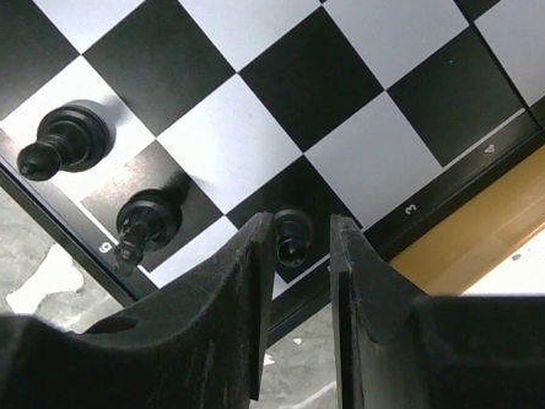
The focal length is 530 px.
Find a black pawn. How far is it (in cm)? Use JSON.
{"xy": [73, 145], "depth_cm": 14.5}
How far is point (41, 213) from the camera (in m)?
0.164
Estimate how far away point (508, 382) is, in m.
0.032
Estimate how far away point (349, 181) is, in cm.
16.8
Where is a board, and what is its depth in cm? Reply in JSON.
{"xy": [333, 32], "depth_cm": 15.6}
